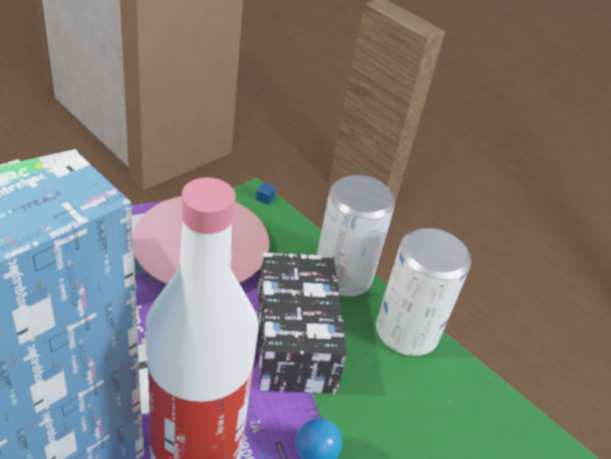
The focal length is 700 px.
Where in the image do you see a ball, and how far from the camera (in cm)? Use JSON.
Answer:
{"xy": [318, 440], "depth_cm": 58.6}

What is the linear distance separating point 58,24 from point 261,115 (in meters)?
0.759

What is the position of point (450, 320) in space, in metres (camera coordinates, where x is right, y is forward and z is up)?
(0.395, 1.930, -0.250)

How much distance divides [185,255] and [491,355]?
5.196 feet

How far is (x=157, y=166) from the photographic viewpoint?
213.2cm

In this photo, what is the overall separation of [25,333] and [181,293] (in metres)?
0.095

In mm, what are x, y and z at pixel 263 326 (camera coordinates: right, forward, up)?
(-39, 650, -91)

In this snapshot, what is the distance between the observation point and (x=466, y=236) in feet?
7.208

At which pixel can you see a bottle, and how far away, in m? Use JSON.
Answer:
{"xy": [200, 338], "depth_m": 0.437}

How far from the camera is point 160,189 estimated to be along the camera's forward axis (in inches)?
85.40

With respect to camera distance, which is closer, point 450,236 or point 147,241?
point 450,236

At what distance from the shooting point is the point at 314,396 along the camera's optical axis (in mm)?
662

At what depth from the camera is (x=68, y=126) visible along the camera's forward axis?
7.694 ft

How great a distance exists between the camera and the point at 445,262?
0.643 meters

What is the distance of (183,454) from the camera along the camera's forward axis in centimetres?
51.7

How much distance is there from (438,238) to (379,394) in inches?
6.29

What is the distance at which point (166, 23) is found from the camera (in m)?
1.838

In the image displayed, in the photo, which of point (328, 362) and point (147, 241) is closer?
point (328, 362)

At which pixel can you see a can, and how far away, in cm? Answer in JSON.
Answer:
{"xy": [356, 230], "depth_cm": 69.0}

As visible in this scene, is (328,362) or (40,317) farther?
(328,362)
